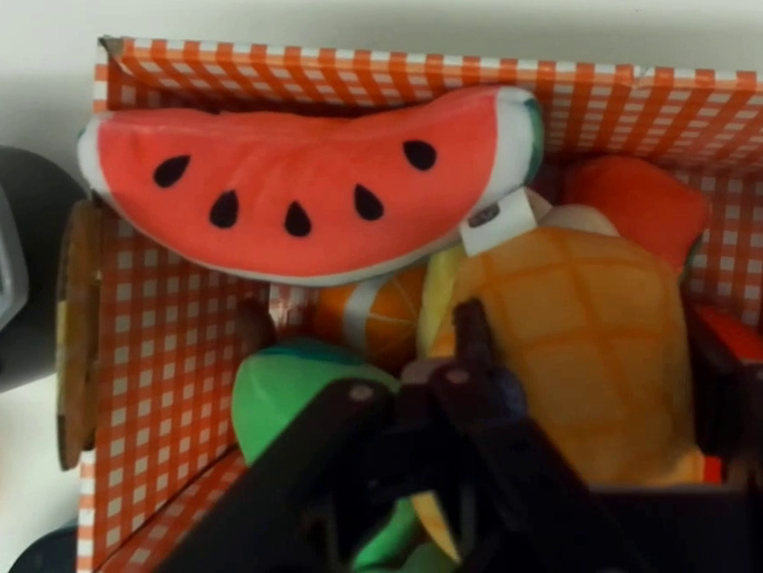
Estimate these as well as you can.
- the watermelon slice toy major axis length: 12.3 centimeters
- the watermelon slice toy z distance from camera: 19.0 centimeters
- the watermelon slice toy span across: 5.2 centimeters
